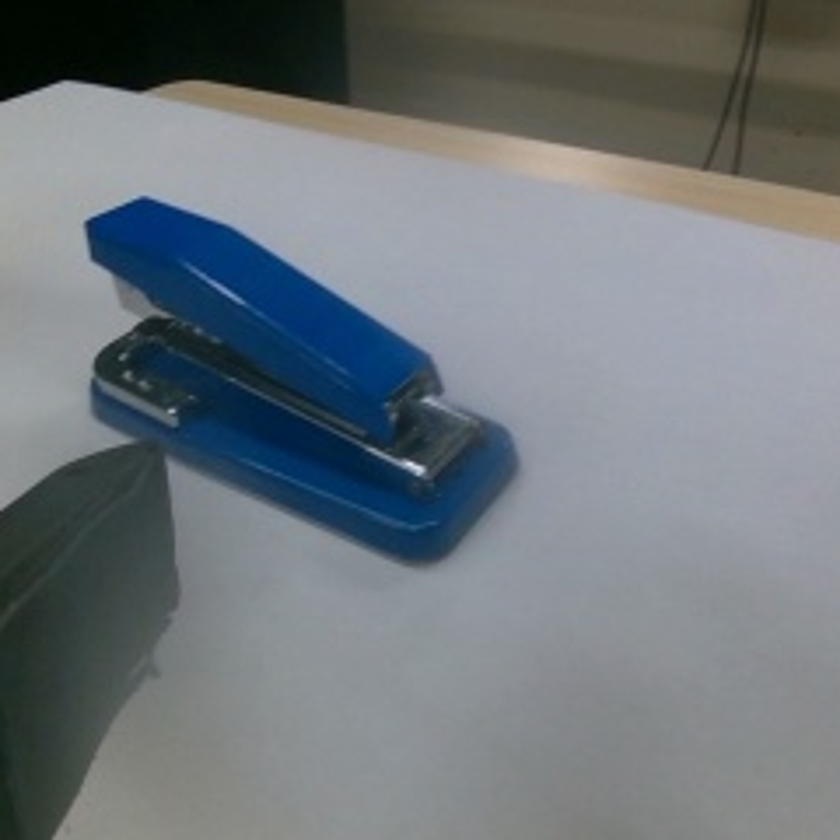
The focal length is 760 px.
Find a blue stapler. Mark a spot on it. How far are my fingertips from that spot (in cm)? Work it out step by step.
Where the fingertips would meet: pixel (514, 463), depth ≈ 11.2 cm
Blue stapler: pixel (281, 393), depth ≈ 20.6 cm
Ahead = object depth - fingertip depth = 20.6 - 11.2 = 9.4 cm
Right of the fingertips ≈ -5.5 cm
Down from the fingertips ≈ -1.3 cm
Total distance = √(ahead² + right² + down²) = √(9.4² + (-5.5)² + (-1.3)²) = 11.0 cm
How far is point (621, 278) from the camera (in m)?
0.294
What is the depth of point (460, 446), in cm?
19.6
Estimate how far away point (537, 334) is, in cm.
26.6
